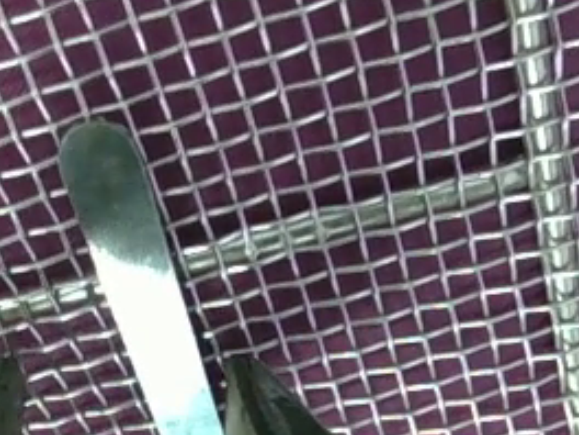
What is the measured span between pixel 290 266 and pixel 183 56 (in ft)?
0.123

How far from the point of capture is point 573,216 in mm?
147

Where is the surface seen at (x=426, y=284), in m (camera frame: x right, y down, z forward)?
(0.020, 0.010, 0.151)

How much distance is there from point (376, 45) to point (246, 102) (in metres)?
0.018

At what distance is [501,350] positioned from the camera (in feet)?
0.523

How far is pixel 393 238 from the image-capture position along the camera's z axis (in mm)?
146

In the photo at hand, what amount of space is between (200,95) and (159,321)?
0.039 m

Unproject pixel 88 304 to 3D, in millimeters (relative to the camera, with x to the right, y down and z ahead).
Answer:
(-32, 14, 146)

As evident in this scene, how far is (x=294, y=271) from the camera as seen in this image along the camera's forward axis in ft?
0.483

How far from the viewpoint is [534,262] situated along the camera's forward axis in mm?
151

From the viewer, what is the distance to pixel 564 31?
0.132 m

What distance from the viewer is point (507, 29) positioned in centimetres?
13.1

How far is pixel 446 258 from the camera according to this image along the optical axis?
149 mm

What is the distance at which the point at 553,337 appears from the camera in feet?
0.520

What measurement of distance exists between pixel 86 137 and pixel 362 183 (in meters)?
0.040

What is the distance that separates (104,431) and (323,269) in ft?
0.159

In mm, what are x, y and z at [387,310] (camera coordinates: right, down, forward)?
(14, 15, 153)

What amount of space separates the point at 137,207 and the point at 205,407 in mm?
40
